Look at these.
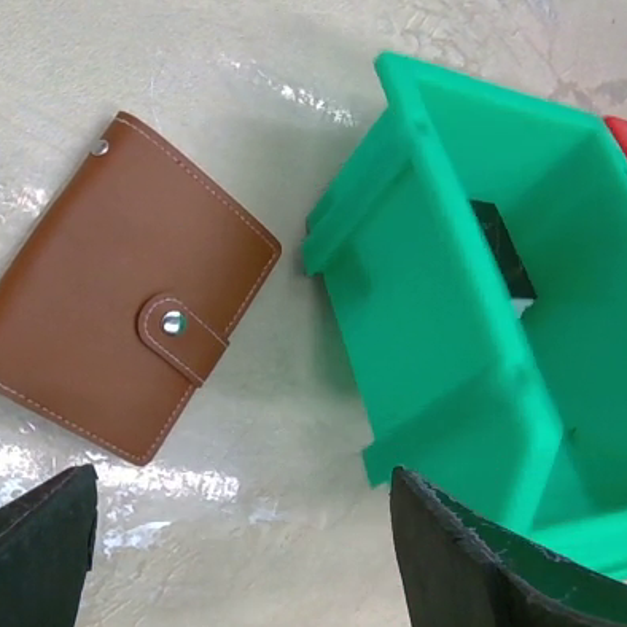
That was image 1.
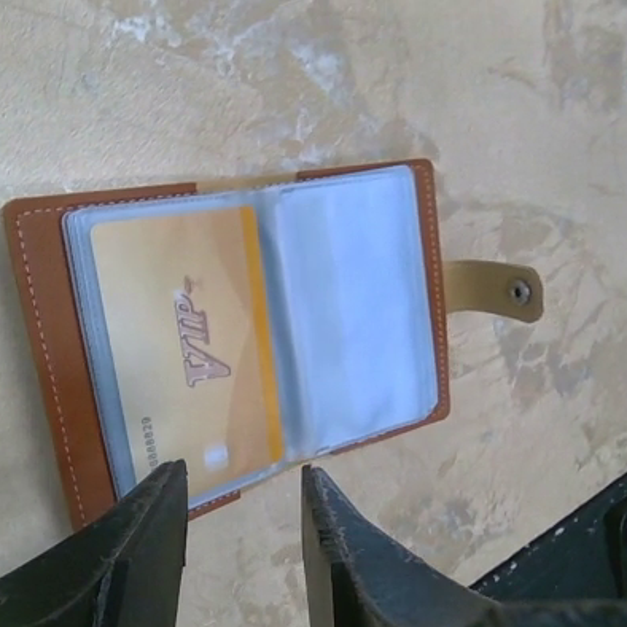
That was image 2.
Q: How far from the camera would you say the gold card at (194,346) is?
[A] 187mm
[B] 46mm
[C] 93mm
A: A
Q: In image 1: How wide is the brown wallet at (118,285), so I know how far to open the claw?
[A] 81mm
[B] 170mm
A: A
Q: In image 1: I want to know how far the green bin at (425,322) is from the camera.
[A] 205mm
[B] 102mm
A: A
